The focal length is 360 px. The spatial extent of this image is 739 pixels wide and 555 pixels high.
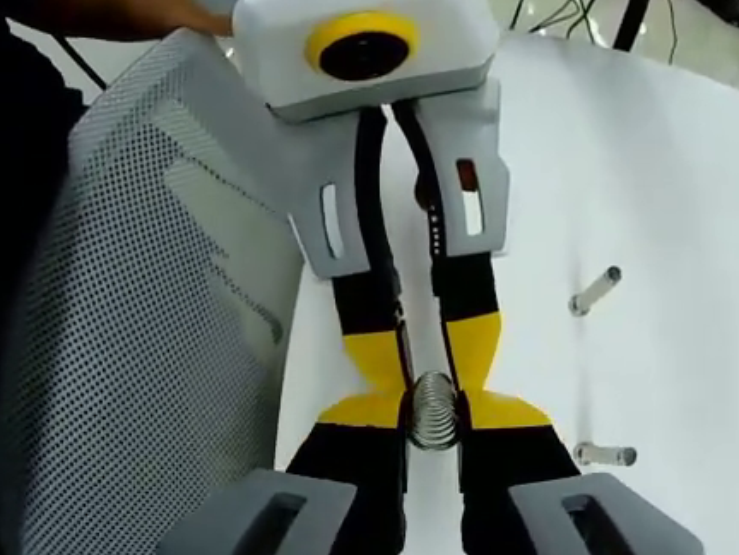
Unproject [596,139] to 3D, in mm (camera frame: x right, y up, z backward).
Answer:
(222, 133, -289)

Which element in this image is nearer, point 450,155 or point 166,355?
point 450,155

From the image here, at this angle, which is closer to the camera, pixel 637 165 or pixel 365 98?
pixel 365 98

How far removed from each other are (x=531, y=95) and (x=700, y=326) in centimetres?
28.7

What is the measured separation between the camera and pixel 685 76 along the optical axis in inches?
12.60

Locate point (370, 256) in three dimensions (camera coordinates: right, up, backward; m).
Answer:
(0.000, 0.008, -0.128)

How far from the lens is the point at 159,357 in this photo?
0.187 m

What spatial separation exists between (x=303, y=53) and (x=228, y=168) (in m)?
0.177

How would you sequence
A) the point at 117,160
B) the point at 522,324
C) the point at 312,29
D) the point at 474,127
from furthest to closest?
the point at 522,324 → the point at 117,160 → the point at 474,127 → the point at 312,29

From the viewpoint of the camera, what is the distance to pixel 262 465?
0.242 metres

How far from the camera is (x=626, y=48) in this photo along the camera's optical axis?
41.7 centimetres

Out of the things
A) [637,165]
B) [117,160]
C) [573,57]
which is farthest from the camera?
[573,57]

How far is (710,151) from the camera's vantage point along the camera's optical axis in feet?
0.873

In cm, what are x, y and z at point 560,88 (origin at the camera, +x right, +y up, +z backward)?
(20.9, 20.9, -32.4)

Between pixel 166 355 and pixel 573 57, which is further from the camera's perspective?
pixel 573 57

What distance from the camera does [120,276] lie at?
16.7 cm

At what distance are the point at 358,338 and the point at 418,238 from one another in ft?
0.495

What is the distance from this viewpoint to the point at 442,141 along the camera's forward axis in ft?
0.379

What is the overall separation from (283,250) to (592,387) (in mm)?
247

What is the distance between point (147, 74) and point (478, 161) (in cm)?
18.9

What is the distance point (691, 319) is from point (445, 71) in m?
0.283

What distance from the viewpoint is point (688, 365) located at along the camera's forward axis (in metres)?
0.194

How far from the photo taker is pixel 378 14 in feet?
0.196
